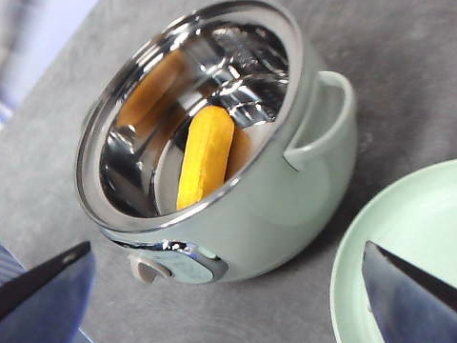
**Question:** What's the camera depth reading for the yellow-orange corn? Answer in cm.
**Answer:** About 39.1 cm.

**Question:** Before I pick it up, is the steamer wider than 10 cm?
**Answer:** Yes.

